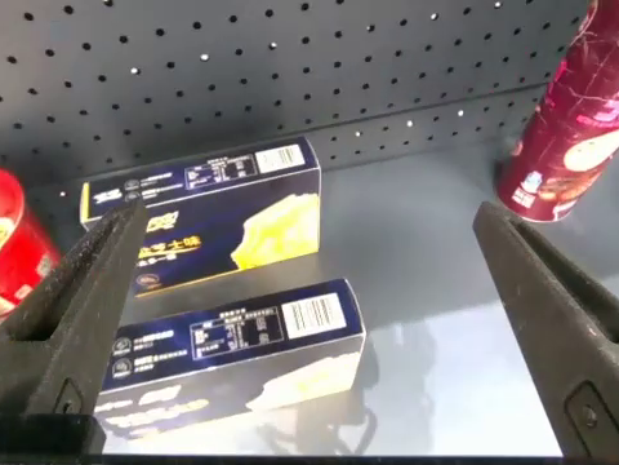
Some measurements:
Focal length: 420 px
Tell me the distance from the viewpoint to the spot at pixel (356, 172). Use centimetres. Answer in a sentence.
The range from the camera to the spot at pixel (356, 172) is 42.1 cm.
Tell me the distance from the viewpoint to the spot at pixel (151, 23). Use centimetres. Answer in a sentence.
The range from the camera to the spot at pixel (151, 23) is 26.9 cm.
Tell me the distance from the viewpoint to the spot at pixel (304, 315). Use centimetres. Answer in a sentence.
The range from the camera to the spot at pixel (304, 315) is 22.0 cm.
Tell me the distance from the viewpoint to the spot at pixel (142, 146). Use centimetres. Answer in a sentence.
The range from the camera to the spot at pixel (142, 146) is 34.4 cm.
Tell me the distance from the viewpoint to the spot at pixel (127, 358). Use centimetres. Answer in a sentence.
The range from the camera to the spot at pixel (127, 358) is 20.4 cm.
